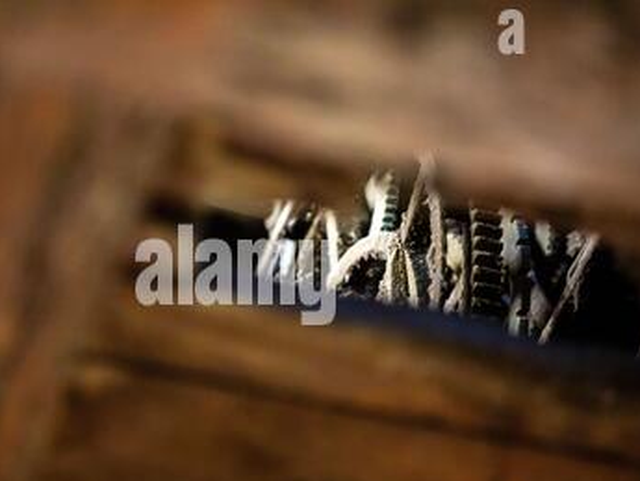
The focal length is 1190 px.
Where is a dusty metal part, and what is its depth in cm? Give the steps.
Location: (486, 266)
Opposite edges: (485, 210), (488, 316)
Size in pixels = √((488 − 485)² + (316 − 210)²) = 106 px
Physical size ≈ 5.0 cm
Depth = focal length × physical size ÷ size in pixels = 1190 × 5.0 ÷ 106 = 56.1 cm
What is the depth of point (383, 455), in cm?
26.4
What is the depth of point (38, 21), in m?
0.213
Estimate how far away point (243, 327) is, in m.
0.249
